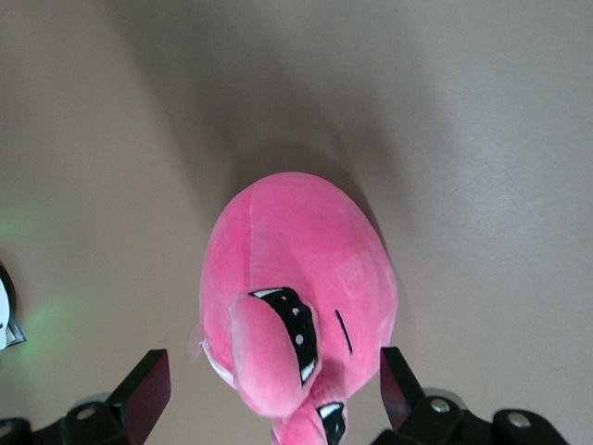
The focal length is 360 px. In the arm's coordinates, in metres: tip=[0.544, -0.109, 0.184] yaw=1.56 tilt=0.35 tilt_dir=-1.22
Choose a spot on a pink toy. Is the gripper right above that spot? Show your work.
Pink toy: pixel (299, 294)
Spot straight below the gripper: (275, 354)
Gap right in the image ≈ -0.001 m
Gap up in the image ≈ 0.012 m
Image right, in the arm's axes = (cos(yaw), sin(yaw)) = (cos(1.56), sin(1.56)) = (0.011, 1.000)
Image up, in the arm's axes = (-sin(yaw), cos(yaw)) = (-1.000, 0.011)
Move = gap right · image right + gap up · image up = -0.001 · (0.011, 1.000) + 0.012 · (-1.000, 0.011) = (-0.012, -0.001) m
Goal = tip + move = (0.544, -0.109) + (-0.012, -0.001) = (0.532, -0.110) m
Distance to move = √((-0.012)² + (-0.001)²) = 0.012 m
Lined up (within 0.02 m)? 0.012 < 0.02, so yes
